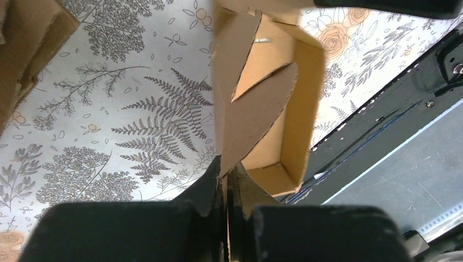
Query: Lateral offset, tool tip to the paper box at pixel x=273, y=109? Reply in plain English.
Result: Estimate: 0.8 in right.
